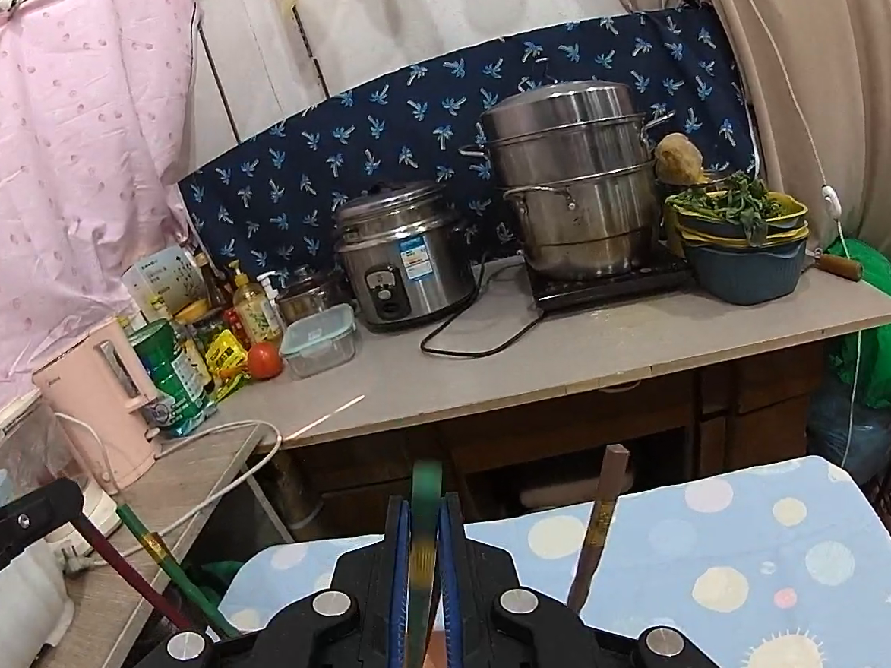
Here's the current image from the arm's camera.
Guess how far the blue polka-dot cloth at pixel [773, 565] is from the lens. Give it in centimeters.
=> 29.0 cm
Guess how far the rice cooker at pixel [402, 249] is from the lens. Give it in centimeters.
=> 83.5 cm
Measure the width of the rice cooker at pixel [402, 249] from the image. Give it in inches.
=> 9.5 in
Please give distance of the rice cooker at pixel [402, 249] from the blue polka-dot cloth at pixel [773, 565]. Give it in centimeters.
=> 75.4 cm
